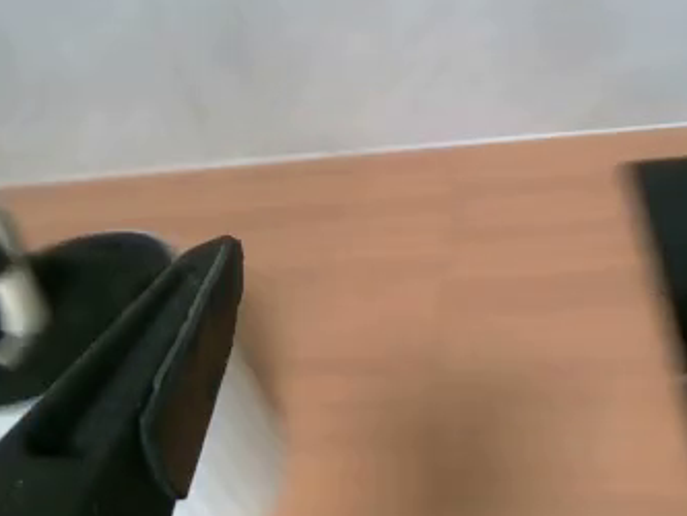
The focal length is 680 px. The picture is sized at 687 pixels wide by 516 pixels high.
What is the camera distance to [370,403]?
57.7cm

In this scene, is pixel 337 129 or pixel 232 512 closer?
pixel 232 512

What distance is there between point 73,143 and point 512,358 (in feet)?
2.060

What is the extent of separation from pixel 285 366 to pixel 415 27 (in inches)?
15.15

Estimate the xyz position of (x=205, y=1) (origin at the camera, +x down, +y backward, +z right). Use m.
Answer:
(-0.274, -0.756, -0.144)

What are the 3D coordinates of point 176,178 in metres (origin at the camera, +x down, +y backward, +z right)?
(-0.102, -0.917, -0.211)

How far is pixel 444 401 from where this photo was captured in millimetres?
560

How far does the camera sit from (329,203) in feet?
2.685

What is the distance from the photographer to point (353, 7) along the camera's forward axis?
729 millimetres

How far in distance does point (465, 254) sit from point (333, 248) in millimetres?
147

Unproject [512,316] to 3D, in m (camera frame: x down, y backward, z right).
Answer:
(0.055, -0.619, 0.159)

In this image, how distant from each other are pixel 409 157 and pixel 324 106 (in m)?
0.116

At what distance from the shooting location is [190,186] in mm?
905

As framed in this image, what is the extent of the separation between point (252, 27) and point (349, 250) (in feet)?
0.871

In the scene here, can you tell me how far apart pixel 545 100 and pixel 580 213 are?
0.151 meters

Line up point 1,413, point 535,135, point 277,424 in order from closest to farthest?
point 1,413 → point 277,424 → point 535,135

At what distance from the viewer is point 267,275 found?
2.448ft

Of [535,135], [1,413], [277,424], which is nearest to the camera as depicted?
[1,413]

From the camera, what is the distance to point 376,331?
0.646 m

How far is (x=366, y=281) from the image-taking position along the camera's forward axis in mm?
703

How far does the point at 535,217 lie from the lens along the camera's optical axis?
0.715 meters

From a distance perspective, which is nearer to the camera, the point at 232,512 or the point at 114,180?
the point at 232,512

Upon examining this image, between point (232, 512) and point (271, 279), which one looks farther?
point (271, 279)
